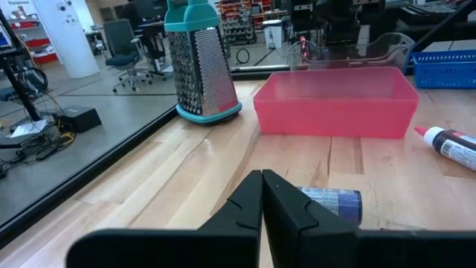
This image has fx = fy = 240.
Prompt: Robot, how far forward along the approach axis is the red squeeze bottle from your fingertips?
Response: about 0.185 meters

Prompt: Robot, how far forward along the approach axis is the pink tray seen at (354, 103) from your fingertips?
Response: about 0.247 meters

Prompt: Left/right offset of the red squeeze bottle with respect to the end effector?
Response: 0.258 meters to the right

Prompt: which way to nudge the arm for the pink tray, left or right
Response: right

